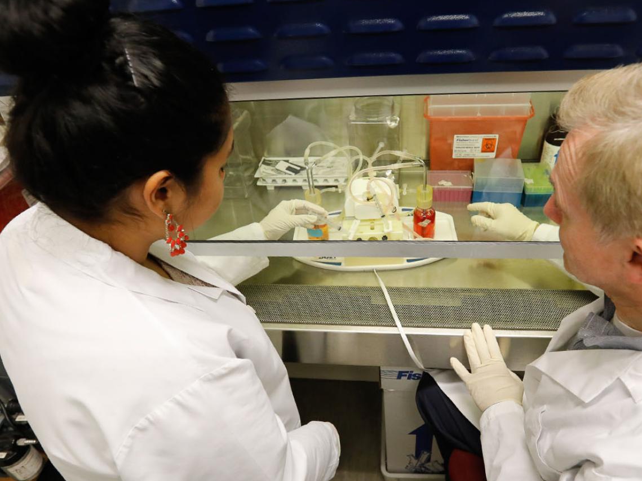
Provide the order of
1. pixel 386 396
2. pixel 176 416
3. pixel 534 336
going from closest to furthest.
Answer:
pixel 176 416, pixel 534 336, pixel 386 396

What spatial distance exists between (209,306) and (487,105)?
879 mm

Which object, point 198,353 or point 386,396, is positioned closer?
point 198,353

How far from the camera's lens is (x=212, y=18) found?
925mm

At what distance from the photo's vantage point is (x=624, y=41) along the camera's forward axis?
902 millimetres

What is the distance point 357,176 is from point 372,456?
3.94 feet

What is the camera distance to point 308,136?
141cm

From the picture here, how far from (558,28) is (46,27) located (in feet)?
2.75

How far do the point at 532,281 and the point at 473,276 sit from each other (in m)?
0.16

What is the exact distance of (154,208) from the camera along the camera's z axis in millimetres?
705

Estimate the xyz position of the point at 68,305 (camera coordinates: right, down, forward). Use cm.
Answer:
(-38, 10, 71)

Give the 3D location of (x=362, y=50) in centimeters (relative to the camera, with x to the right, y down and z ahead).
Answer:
(8, -37, 95)

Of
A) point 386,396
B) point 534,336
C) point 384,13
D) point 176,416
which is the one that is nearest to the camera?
point 176,416

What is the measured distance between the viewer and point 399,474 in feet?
5.92

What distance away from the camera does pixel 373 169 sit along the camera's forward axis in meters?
1.40

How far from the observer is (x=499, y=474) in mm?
1051

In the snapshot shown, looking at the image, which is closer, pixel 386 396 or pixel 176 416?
pixel 176 416

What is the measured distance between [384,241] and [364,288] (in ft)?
0.62

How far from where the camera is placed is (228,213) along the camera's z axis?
1.35m

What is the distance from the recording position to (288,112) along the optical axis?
52.7 inches

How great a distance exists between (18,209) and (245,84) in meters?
0.81

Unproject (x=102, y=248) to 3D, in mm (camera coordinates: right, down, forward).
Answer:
(-350, 12, 751)

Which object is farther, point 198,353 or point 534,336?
point 534,336
